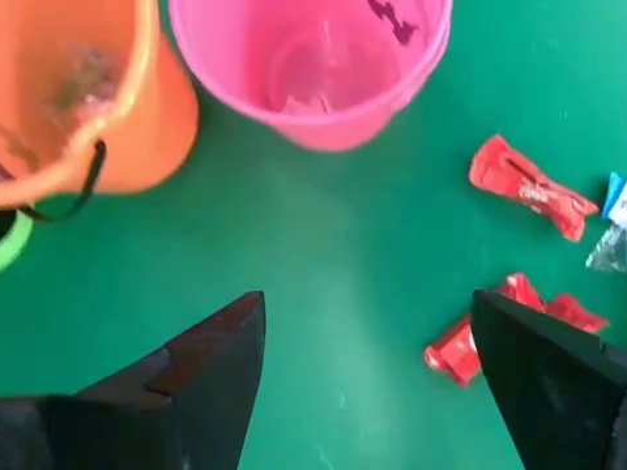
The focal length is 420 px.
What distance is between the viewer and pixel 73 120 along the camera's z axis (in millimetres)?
332

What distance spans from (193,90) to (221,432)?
0.959 ft

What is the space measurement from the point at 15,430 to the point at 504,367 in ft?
0.276

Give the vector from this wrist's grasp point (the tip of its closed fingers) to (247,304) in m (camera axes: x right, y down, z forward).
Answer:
(-0.031, -0.003, -0.012)

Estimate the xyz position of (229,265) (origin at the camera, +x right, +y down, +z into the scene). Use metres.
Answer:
(-0.064, 0.024, 0.331)

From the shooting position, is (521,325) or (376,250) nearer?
(521,325)

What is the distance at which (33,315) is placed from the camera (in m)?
0.350

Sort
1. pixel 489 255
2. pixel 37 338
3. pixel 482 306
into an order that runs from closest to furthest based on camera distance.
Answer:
pixel 482 306 < pixel 489 255 < pixel 37 338

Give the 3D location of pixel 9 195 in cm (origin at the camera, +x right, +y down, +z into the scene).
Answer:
(-14.5, -1.9, 20.9)

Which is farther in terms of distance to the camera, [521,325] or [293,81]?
[293,81]

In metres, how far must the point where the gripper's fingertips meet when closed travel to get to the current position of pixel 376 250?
0.209

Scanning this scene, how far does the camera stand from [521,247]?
30.0 cm

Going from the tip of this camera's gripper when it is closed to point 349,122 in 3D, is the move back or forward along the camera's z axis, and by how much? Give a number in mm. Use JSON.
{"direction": "forward", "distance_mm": 106}

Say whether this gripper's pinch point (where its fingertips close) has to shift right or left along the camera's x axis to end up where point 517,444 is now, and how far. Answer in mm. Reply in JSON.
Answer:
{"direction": "right", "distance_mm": 25}

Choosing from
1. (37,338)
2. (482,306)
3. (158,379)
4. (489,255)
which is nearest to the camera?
(158,379)

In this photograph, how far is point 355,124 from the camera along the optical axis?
0.231 m

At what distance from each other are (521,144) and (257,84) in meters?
0.203

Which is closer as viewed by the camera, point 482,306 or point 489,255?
point 482,306

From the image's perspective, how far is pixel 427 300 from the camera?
0.307 metres

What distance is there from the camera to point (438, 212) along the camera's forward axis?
1.020ft

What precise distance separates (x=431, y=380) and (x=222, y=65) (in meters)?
0.257

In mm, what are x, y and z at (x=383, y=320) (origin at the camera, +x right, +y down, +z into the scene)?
(52, 63, 310)

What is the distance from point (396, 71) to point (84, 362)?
1.094 ft

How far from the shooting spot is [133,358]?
335 millimetres

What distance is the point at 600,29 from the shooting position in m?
0.304

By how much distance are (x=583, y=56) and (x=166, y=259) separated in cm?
35.3

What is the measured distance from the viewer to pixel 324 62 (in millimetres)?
333
